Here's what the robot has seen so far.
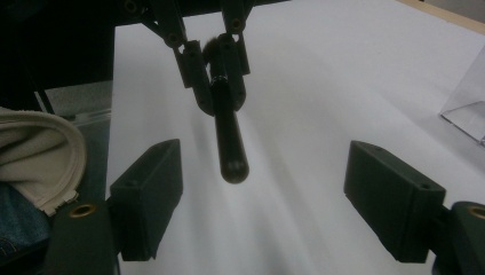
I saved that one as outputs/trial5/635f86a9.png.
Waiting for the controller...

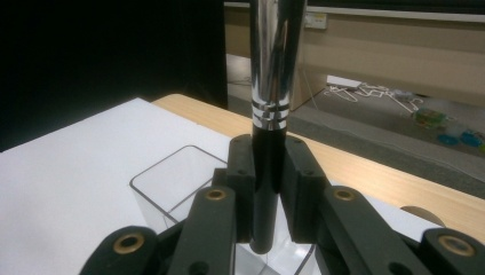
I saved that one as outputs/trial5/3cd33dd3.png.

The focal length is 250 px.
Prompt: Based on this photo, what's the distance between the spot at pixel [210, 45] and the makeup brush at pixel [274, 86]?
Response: 132.5 cm

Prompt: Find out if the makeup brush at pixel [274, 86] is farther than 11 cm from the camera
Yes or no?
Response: no

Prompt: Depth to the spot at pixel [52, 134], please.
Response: 43.5 cm

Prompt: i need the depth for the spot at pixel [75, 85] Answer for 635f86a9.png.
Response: 131.8 cm

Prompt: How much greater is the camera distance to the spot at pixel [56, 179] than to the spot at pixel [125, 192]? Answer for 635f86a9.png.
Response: 18.3 cm

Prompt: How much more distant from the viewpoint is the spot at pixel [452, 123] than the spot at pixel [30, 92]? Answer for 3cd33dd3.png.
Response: 84.1 cm

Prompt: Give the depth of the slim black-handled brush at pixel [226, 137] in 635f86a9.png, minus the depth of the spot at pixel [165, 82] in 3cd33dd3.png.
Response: -105.4 cm

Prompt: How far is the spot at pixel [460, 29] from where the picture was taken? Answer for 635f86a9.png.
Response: 36.3 cm

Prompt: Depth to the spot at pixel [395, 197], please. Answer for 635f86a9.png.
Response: 7.6 cm

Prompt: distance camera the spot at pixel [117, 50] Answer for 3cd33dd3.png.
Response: 93.9 cm

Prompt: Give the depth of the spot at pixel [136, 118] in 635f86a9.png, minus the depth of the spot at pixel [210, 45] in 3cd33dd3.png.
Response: -104.0 cm

